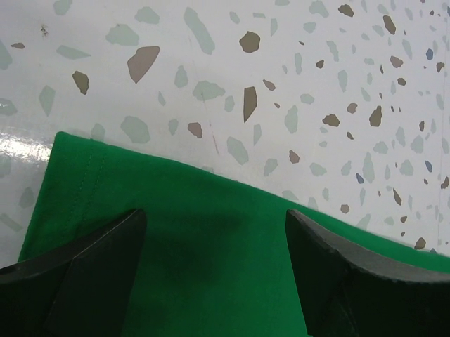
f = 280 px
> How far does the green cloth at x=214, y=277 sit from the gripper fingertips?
Something like 4.7 cm.
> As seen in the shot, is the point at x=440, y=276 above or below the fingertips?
The point at x=440, y=276 appears below the fingertips in the shot.
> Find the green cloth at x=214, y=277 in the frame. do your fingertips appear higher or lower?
In the frame, the fingertips appear higher than the green cloth at x=214, y=277.
